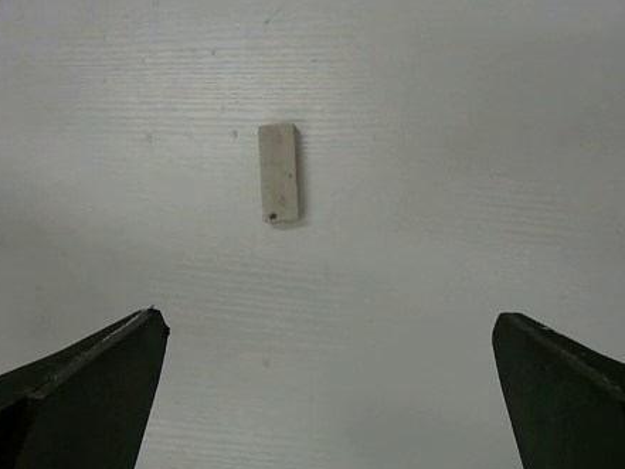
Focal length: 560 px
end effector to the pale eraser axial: 15.1 centimeters
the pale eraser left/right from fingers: 2.6 centimeters to the left
